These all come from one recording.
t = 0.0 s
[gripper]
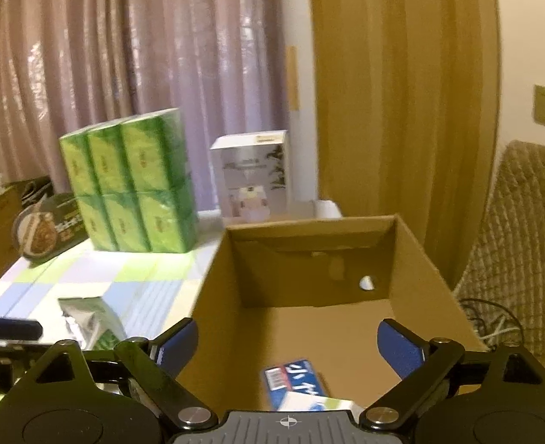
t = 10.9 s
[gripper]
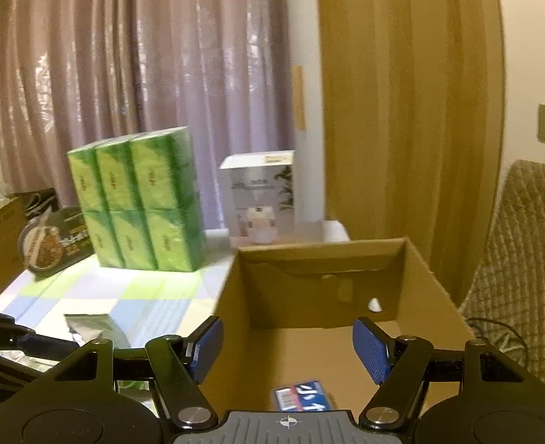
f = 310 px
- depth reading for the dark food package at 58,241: 24 inches.
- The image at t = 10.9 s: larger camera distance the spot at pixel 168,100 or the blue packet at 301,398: The spot at pixel 168,100.
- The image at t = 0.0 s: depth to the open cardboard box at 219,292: 13 inches.
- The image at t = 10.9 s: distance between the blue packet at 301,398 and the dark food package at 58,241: 25 inches.
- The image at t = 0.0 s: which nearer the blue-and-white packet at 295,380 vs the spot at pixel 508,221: The blue-and-white packet at 295,380.
